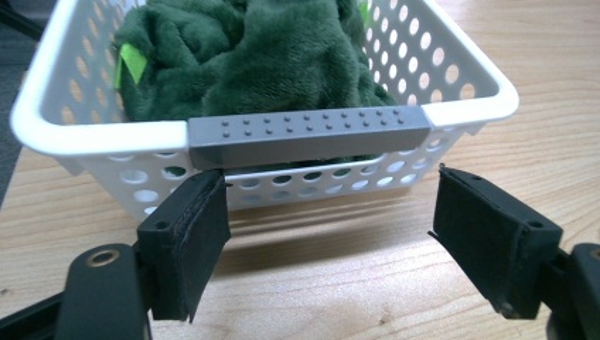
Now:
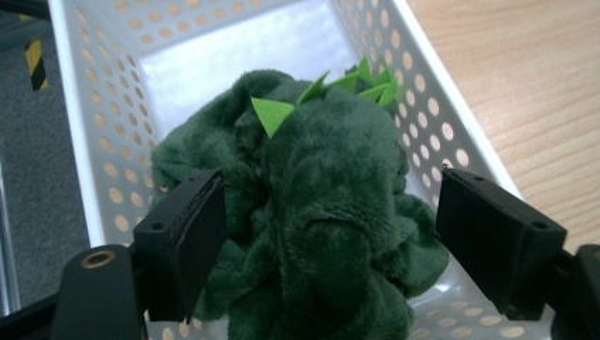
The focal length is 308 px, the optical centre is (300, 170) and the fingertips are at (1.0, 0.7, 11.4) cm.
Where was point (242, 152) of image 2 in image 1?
[231, 0]
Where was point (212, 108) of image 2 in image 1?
out of view
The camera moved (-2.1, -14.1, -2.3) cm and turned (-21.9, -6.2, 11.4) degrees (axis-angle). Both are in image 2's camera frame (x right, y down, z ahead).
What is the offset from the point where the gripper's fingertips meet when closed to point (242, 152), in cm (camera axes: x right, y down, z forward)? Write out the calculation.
Same point in image 1: (231, 0)
Lens distortion: small
With the camera's turn undone = (231, 0) rotated by (21.9, 6.2, -11.4) degrees = (191, -174)
Disparity in y = -174 - 152 = -326 px
Pixels from centre = -174 - 170 = -344 px
Depth = (focal length * move down - pixels from centre * move ahead) / disparity = (308 * (-14.1) - (-344) * (-2.3)) / (-326) = (-4342.8 - 791.2) / (-326) = -5134 / (-326) = 15.7 cm
Right of the camera = (x - centre x) * depth / focal length = (242 - 300) * 15.7 / 308 = -3.0 cm
Down from the camera = (y - centre y) * depth / focal length = (152 - 170) * 15.7 / 308 = -0.9 cm
Offset = (right, down, depth) - fingertips = (-3.0, -0.9, 15.7) - (1.0, 0.7, 11.4) = (-4.0, -1.6, 4.3) cm
Would the fingertips close on that exact spot? no
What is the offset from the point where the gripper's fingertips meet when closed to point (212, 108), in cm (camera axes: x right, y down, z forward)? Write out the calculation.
Same point in image 1: out of view, so can't triangulate
Estimated depth ~ 17.5 cm
Right of the camera = (x - centre x) * depth / focal length = (212 - 300) * 17.5 / 308 = -5.0 cm
Down from the camera = (y - centre y) * depth / focal length = (108 - 170) * 17.5 / 308 = -3.5 cm
Offset = (right, down, depth) - fingertips = (-5.0, -3.5, 17.5) - (1.0, 0.7, 11.4) = (-6.0, -4.2, 6.1) cm
Would the fingertips close on that exact spot? no
